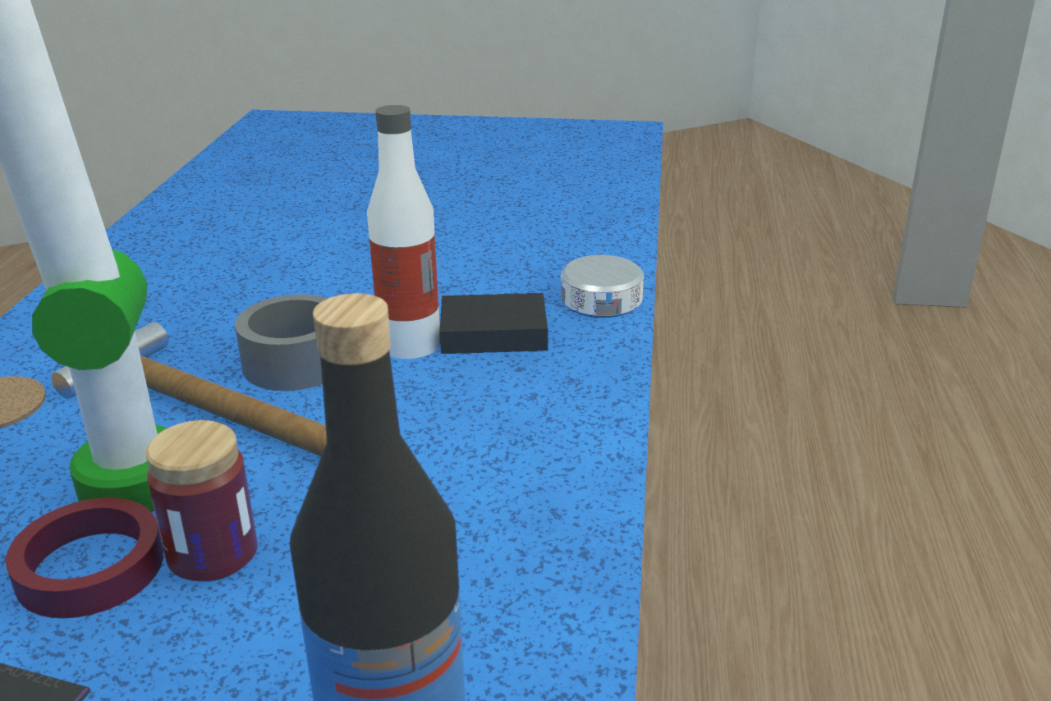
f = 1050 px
The estimated depth of the bottle located at (403, 240) from the camera is 0.94 m.
The range from the camera to the box located at (493, 323) is 1.00 m.
The estimated depth of pixel (812, 151) from the camera is 3.73 m.
From the lens, pixel (660, 424) is about 2.22 m away.
The z-distance from the camera to pixel (919, 317) is 2.63 m.
Seen from the camera, pixel (2, 194) lies at a depth of 3.01 m.
Pixel (612, 89) sits 3.75 m from the camera.
Comparing pixel (213, 334) and pixel (130, 152), the smaller distance from the camera belongs to pixel (213, 334).
